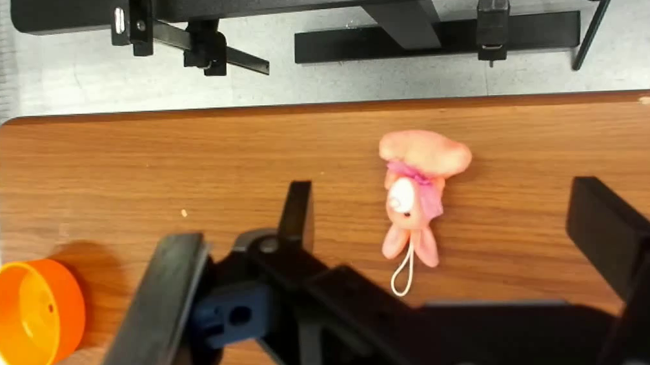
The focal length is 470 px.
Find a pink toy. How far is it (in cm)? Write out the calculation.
Position in the image: (425, 157)
Edges: (425, 131), (428, 266)
Size in pixels = √((428 − 425)² + (266 − 131)²) = 135 px
Real size ≈ 9.3 cm
Distance from the camera = focal length × real size ÷ size in pixels = 470 × 9.3 ÷ 135 = 32.4 cm
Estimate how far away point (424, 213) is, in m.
0.313
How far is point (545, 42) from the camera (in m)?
0.999
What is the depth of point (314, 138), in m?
0.346
